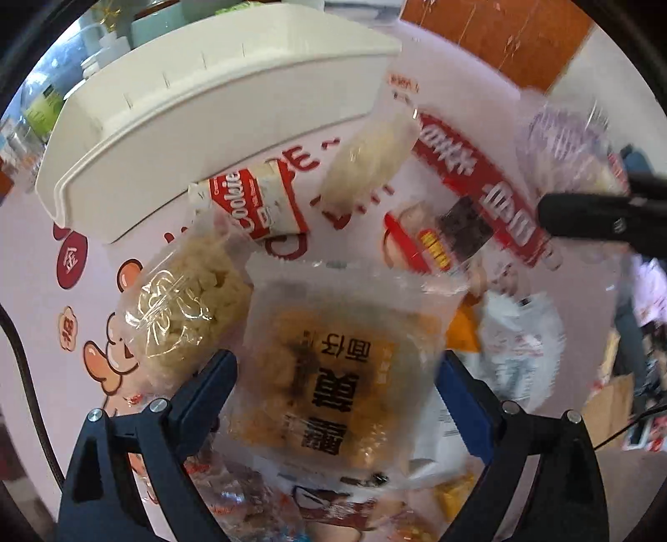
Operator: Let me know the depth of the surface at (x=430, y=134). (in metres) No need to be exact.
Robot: Estimated at 0.23 metres.
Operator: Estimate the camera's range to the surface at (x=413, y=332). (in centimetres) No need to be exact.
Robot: I'd estimate 10 centimetres.
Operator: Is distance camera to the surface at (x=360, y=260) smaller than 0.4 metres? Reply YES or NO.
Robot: YES
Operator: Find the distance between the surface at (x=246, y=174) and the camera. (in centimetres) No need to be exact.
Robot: Roughly 17 centimetres from the viewpoint.
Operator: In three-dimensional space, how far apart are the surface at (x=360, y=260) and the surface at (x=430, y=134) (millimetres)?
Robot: Estimated: 175 millimetres.
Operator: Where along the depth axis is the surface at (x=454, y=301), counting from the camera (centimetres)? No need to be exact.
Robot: Somewhere near 11 centimetres.
